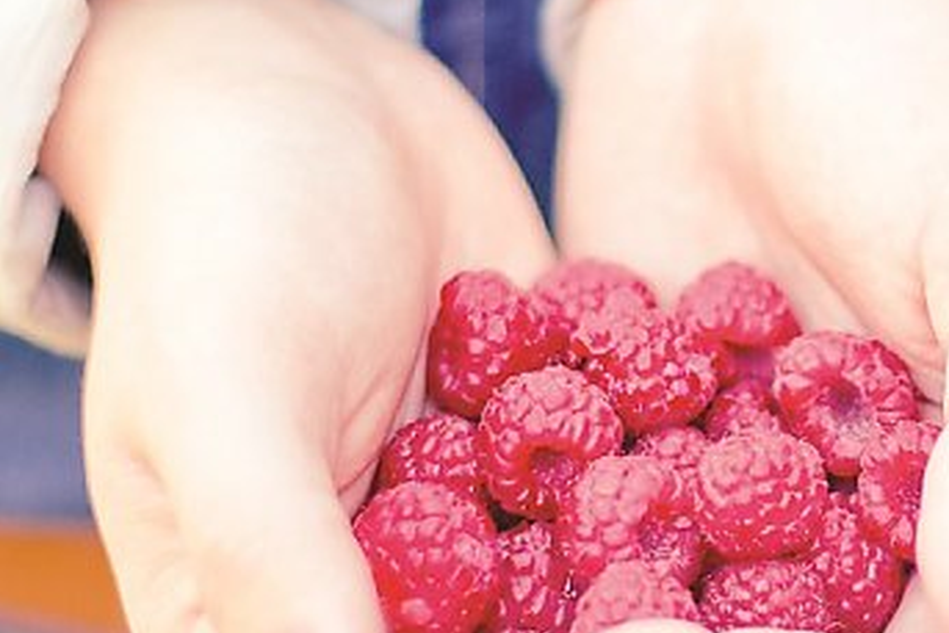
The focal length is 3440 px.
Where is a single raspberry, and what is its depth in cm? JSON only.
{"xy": [430, 559], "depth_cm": 51.7}
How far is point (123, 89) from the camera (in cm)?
52.4
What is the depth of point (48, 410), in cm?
58.4
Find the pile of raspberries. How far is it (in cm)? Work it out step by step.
Location: (643, 465)
Endpoints: (377, 476), (925, 454)
Size in pixels = √((925 - 377)² + (476 - 454)²) = 548 px
Actual size ≈ 8.8 cm
Distance = focal length × actual size / size in pixels = 3440 × 8.8 / 548 = 55.2 cm
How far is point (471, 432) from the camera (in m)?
0.555
